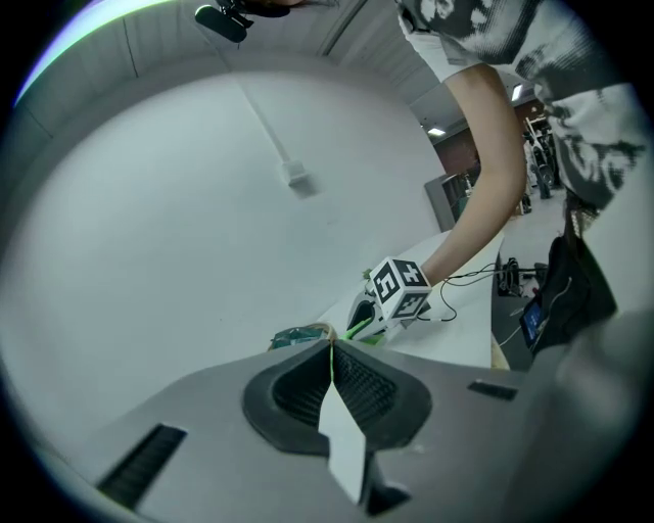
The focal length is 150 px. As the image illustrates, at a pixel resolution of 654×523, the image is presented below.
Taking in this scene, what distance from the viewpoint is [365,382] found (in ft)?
0.226

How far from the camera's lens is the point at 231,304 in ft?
1.595

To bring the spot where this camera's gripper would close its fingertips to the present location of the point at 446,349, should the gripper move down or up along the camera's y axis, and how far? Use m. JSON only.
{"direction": "down", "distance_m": 0.123}

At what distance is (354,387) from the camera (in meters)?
0.078

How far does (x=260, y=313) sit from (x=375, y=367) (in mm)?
556

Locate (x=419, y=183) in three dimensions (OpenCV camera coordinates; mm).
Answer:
(766, -666, 1101)

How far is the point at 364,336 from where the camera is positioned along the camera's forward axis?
0.950ft

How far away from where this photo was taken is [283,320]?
1.861 feet

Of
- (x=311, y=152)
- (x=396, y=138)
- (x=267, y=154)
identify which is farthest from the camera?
(x=396, y=138)

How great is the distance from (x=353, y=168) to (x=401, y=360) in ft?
2.991

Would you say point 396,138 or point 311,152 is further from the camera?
point 396,138

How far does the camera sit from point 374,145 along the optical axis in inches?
34.39

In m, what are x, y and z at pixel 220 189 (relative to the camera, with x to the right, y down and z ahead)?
(-0.405, -0.275, 0.479)

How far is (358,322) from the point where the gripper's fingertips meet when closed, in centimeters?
24.0

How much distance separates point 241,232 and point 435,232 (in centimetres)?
141.4

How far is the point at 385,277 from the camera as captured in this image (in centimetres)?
23.4

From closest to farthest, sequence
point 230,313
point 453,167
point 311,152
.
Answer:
point 230,313
point 311,152
point 453,167

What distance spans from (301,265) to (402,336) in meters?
0.436

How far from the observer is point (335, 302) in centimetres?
67.2

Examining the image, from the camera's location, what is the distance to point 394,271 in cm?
21.9

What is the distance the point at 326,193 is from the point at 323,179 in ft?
0.248

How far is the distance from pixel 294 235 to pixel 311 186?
0.804ft

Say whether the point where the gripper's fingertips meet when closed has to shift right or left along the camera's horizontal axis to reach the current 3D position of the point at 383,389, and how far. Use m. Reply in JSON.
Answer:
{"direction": "right", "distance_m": 0.017}

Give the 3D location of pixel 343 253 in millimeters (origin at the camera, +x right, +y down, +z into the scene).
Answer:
(73, -40, 711)

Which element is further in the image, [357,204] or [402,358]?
[357,204]

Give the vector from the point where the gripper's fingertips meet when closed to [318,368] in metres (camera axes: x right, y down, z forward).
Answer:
(-0.014, 0.015, -0.022)

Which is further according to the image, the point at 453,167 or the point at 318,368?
the point at 453,167
